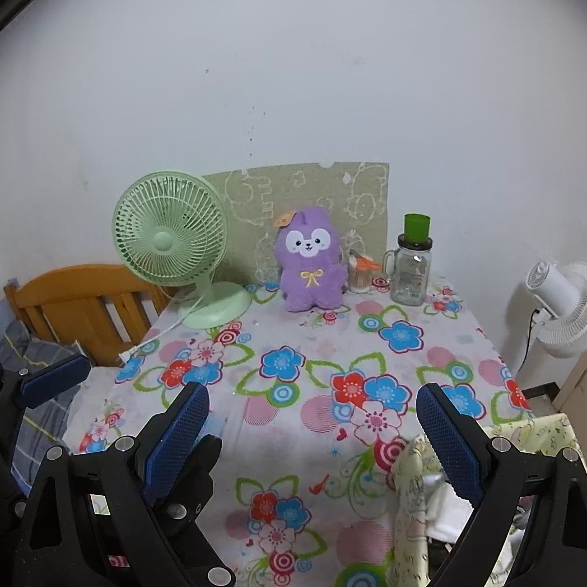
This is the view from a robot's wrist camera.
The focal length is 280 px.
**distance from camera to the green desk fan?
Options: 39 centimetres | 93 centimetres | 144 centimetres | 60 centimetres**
39 centimetres

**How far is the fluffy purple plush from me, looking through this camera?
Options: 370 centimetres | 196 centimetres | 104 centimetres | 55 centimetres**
55 centimetres

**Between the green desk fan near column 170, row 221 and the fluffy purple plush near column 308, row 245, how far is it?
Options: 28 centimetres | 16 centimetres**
28 centimetres

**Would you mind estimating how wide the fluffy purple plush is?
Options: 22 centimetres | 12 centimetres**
12 centimetres

